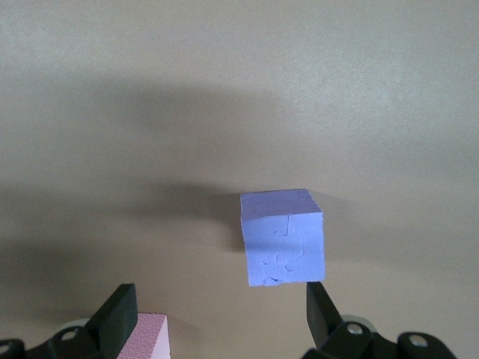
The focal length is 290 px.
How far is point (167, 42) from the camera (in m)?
0.236
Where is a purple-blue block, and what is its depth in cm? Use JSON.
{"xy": [281, 221], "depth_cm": 21.7}
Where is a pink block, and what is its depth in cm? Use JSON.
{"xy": [148, 343], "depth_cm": 27.7}
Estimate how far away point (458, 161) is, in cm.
25.3
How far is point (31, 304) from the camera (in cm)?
31.7
